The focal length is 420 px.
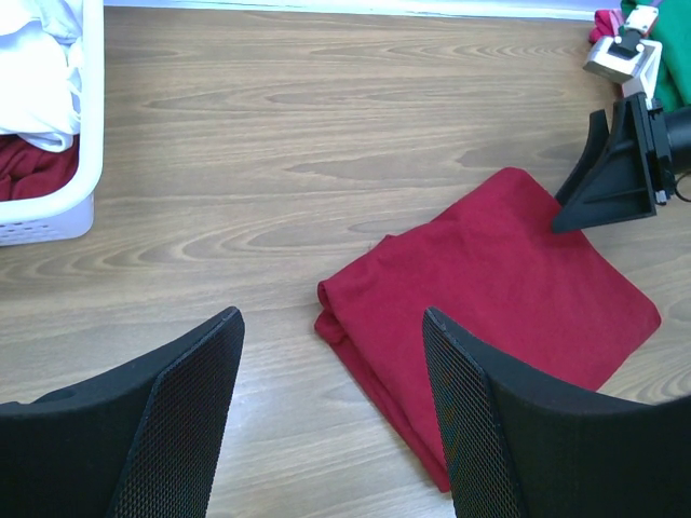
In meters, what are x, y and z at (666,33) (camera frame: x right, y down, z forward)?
(0.377, -0.273, 0.496)

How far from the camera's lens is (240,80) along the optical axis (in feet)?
1.503

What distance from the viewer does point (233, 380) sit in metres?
0.138

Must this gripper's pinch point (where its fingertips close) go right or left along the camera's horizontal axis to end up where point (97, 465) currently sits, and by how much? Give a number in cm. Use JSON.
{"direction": "left", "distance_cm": 3.3}

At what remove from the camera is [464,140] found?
0.485m

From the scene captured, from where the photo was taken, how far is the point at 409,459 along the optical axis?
1.102 feet

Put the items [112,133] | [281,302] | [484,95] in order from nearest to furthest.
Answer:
[281,302]
[112,133]
[484,95]

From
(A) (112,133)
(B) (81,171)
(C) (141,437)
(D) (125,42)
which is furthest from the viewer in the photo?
(D) (125,42)

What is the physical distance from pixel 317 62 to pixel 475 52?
0.216 m

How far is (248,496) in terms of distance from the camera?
305 millimetres

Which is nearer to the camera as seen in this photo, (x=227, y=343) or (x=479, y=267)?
(x=227, y=343)

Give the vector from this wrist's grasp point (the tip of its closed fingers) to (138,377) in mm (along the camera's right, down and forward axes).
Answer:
(-37, 4, -63)

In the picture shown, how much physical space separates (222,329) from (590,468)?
10.1 centimetres

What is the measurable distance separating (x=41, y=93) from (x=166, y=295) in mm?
184

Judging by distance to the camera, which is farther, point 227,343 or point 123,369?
point 227,343

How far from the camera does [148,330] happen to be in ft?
1.107

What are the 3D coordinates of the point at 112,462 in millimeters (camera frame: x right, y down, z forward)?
(-39, 33, 69)

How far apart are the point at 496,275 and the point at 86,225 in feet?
1.194

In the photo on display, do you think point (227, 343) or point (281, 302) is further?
point (281, 302)

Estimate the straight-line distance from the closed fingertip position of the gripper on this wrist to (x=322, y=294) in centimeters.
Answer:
21.2

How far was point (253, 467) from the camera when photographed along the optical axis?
0.313 metres

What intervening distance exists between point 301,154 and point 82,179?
0.706 feet

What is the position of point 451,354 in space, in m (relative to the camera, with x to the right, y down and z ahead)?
(0.027, 0.023, 0.110)

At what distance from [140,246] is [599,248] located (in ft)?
1.525

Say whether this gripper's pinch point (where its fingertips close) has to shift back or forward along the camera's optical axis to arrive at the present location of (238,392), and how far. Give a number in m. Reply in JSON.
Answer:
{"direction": "forward", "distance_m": 0.183}

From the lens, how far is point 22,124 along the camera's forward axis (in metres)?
0.321

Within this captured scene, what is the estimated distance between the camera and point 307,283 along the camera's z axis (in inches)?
14.93
